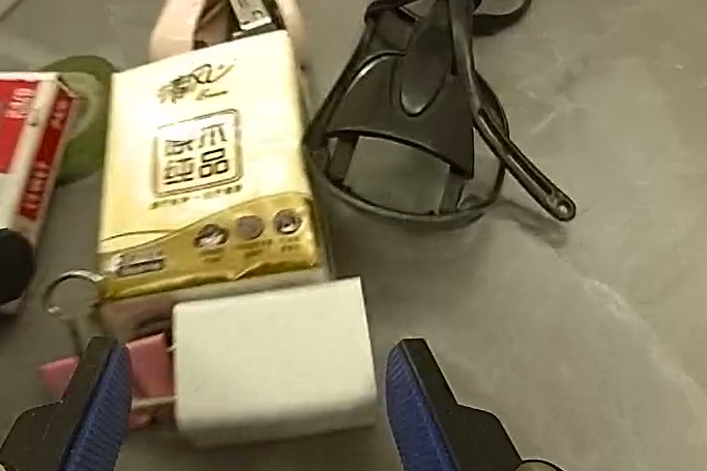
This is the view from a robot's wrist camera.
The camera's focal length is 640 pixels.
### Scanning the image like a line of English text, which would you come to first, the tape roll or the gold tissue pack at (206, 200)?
the tape roll

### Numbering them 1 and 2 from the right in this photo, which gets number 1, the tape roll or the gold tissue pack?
the gold tissue pack

